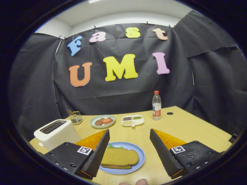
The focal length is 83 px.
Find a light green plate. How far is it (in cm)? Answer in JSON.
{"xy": [102, 121], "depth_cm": 57.5}
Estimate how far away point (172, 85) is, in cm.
88.9
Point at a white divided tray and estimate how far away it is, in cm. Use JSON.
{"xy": [132, 120], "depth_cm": 58.5}
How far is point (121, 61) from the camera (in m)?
0.840
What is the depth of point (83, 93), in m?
0.827
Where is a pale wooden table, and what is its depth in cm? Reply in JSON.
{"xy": [186, 128], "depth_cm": 35.7}
